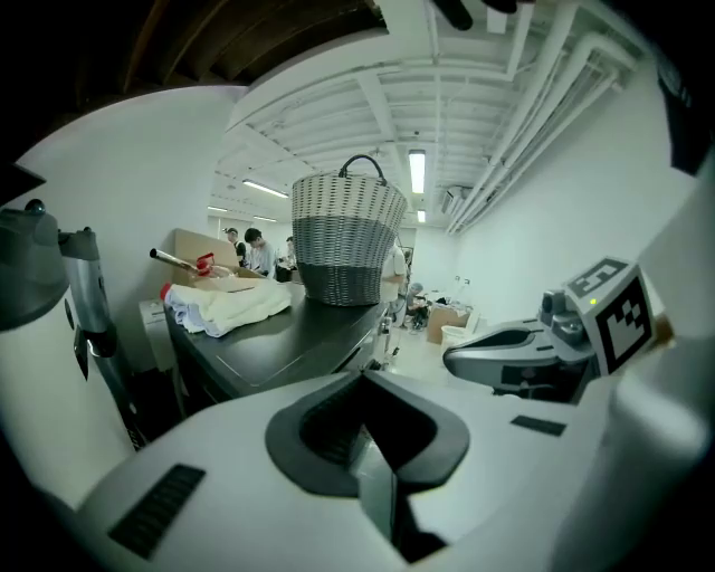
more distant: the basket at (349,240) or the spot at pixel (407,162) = The spot at pixel (407,162)
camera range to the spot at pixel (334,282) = 53 cm
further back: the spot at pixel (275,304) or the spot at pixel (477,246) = The spot at pixel (477,246)
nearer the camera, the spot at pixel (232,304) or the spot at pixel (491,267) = The spot at pixel (232,304)
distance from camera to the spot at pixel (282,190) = 366 cm
